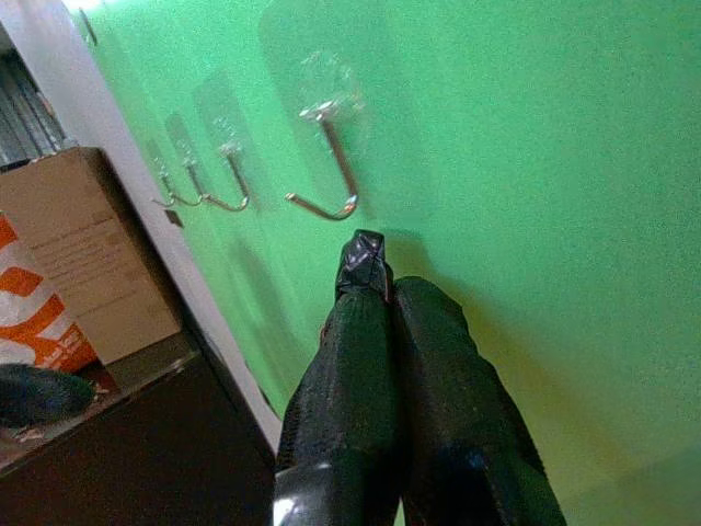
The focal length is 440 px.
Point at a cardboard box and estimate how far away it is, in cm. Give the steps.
Pixel: (135, 298)
Edge pixels: (40, 159), (140, 348)
Apparent size = √((140 - 40)² + (348 - 159)²) = 214 px
Physical size ≈ 39.2 cm
Depth = focal length × physical size / apparent size = 440 × 39.2 / 214 = 80.6 cm
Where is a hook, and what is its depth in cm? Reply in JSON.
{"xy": [322, 112], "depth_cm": 11.1}
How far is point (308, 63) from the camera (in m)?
0.11
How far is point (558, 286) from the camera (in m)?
0.08
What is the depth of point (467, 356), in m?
0.07
